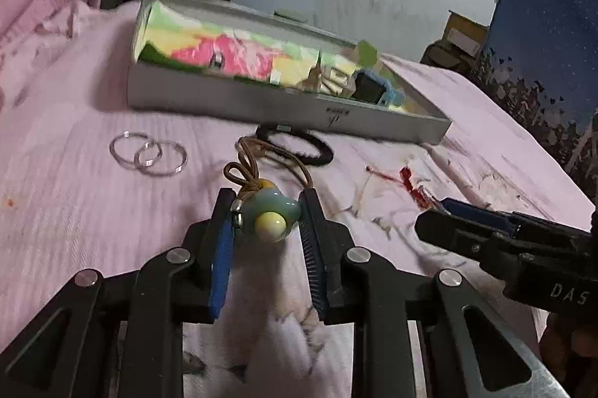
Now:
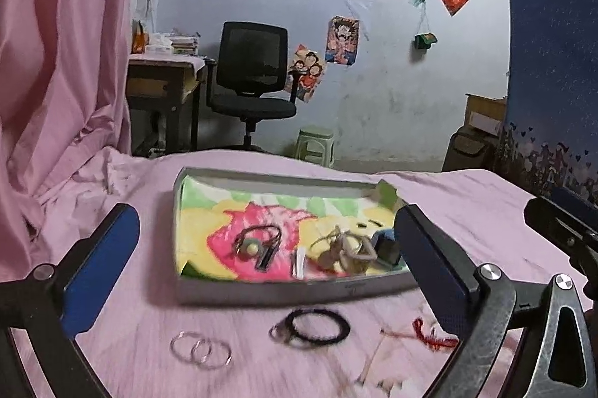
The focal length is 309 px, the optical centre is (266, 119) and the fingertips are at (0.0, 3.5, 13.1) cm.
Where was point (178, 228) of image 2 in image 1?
[140, 37]
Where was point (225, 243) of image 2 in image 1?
[191, 59]
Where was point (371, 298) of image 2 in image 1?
[352, 137]
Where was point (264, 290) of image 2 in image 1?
[234, 92]
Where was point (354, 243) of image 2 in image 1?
[332, 86]
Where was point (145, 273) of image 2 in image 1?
[95, 80]
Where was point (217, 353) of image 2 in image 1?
[168, 157]
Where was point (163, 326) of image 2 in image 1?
[106, 128]
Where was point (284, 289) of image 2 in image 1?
[257, 94]
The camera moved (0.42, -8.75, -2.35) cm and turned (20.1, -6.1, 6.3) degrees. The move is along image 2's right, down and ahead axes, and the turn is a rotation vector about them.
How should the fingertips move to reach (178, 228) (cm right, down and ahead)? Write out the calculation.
In image 1: (140, 37)
Lens distortion: too large to triangulate
Depth ≈ 31.9 cm
Right of the camera ≈ -9.8 cm
Down from the camera ≈ 12.1 cm
Offset = (right, down, depth) − fingertips = (-9.8, 12.1, 31.9) − (0.0, 3.5, 13.1) = (-9.8, 8.6, 18.8) cm
Between the fingers? no
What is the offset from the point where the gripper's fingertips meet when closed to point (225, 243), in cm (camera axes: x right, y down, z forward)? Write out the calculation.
In image 1: (191, 59)
Lens distortion: too large to triangulate
Depth ≈ 33.1 cm
Right of the camera ≈ -4.7 cm
Down from the camera ≈ 14.2 cm
Offset = (right, down, depth) − fingertips = (-4.7, 14.2, 33.1) − (0.0, 3.5, 13.1) = (-4.7, 10.7, 20.0) cm
Between the fingers? no
